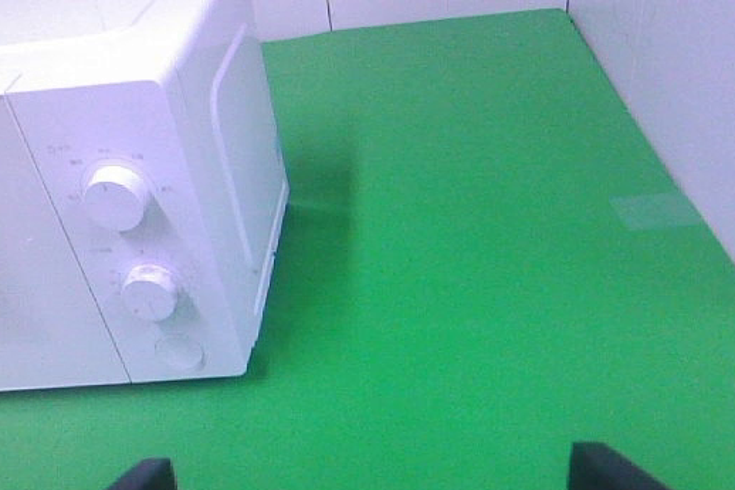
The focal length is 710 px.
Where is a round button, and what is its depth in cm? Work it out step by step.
Pixel: (149, 294)
Edge pixels: (126, 281), (176, 303)
Apparent span = sqrt((176 - 126)^2 + (303 - 281)^2) = 55 px
Physical span ≈ 3.5 cm
Distance from the camera = focal length * physical span / apparent span = 710 * 3.5 / 55 = 45.2 cm
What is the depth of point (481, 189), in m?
0.738
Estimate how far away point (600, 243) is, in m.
0.649
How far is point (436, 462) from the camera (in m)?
0.488
